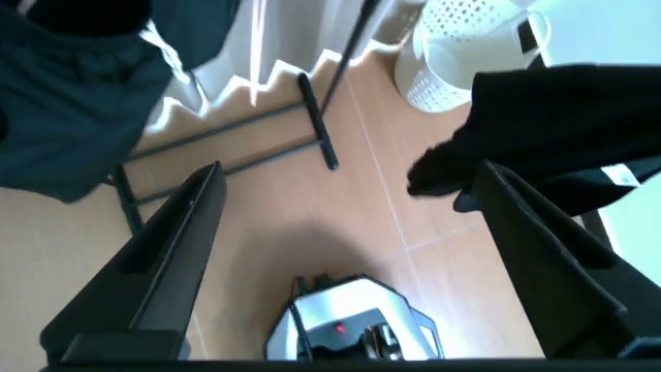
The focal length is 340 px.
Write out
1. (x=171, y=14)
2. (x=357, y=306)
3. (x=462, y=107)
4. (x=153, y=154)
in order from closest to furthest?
(x=171, y=14)
(x=357, y=306)
(x=153, y=154)
(x=462, y=107)

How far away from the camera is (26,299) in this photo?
1.118m

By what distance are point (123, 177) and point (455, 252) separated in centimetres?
131.0

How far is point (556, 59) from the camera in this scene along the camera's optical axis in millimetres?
1394

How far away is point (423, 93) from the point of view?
1.260m

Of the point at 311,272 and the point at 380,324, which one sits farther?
the point at 311,272

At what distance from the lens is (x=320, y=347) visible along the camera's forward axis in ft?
3.430

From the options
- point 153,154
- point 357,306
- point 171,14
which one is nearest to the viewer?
point 171,14

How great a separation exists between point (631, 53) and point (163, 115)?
5.457ft

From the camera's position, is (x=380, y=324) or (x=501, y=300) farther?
(x=501, y=300)

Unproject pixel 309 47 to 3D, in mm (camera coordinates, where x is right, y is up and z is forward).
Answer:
(-58, 469, 1143)

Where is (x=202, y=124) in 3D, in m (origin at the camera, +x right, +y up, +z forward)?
(-0.469, 0.233, 1.285)

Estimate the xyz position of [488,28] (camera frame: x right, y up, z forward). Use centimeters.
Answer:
(62.3, 60.6, 129.2)

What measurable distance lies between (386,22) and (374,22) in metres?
0.183

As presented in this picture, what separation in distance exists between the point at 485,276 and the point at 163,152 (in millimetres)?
1368

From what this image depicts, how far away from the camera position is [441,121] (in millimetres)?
1449

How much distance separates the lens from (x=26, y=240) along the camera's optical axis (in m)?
1.143

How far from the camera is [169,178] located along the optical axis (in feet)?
4.079

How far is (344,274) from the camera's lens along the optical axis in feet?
4.282

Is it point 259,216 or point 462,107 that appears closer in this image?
point 259,216

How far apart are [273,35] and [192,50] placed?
1.883ft

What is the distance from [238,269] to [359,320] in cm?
48.7

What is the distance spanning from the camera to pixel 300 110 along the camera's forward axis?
53.22 inches
